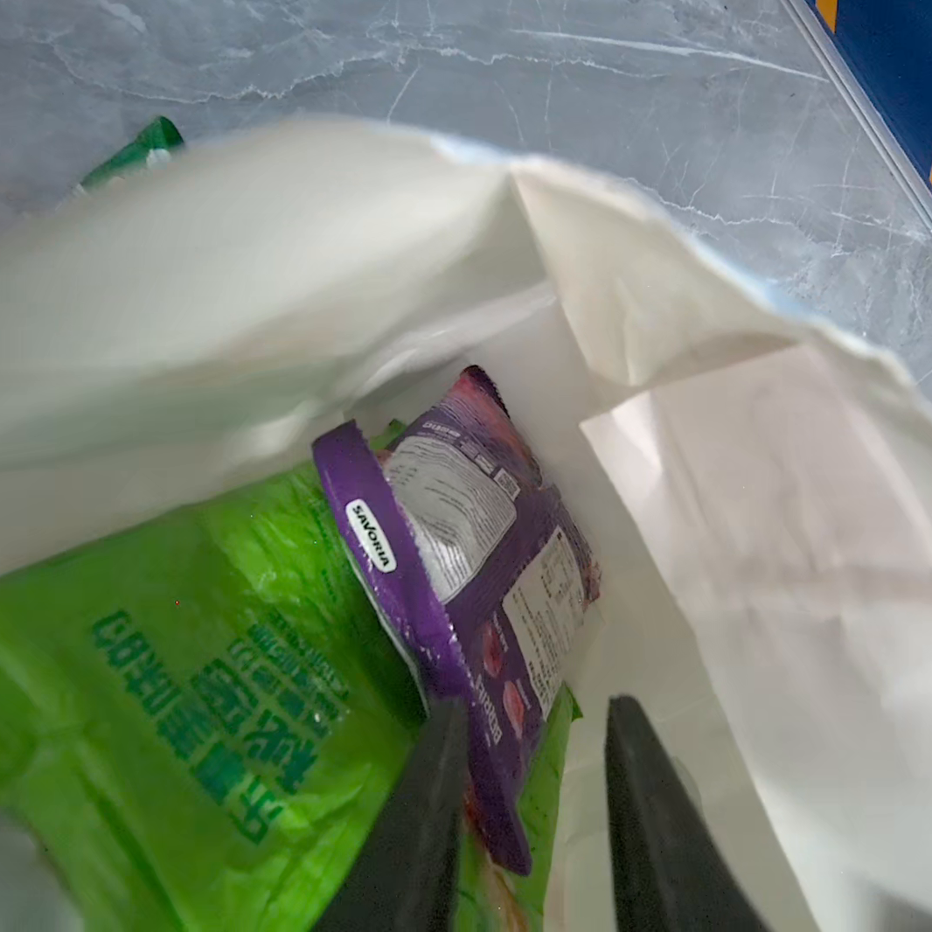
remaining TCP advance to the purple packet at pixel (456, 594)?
3.7 cm forward.

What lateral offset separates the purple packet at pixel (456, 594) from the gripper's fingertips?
About 1.7 cm to the left.

